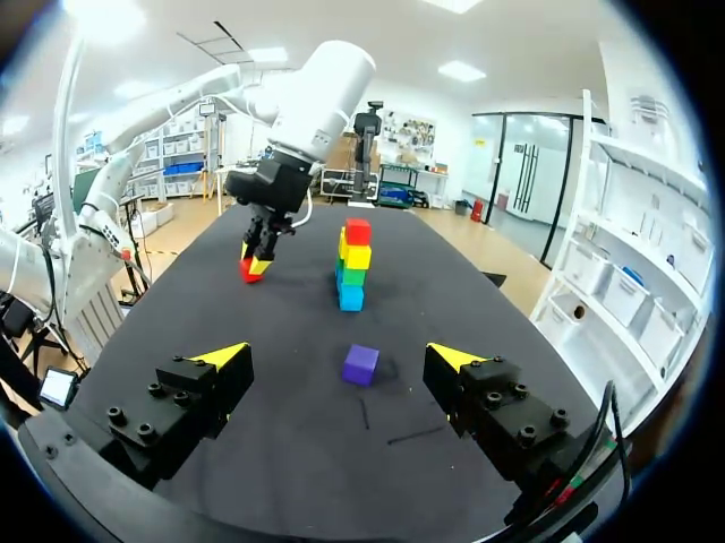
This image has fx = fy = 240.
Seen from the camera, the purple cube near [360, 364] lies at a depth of 8.6 inches.
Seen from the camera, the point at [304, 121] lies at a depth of 10.6 inches.
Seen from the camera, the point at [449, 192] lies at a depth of 186.2 inches.
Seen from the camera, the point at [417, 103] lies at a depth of 151.4 inches.
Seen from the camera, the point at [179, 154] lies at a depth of 137.0 inches.
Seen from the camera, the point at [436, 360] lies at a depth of 3.8 inches.
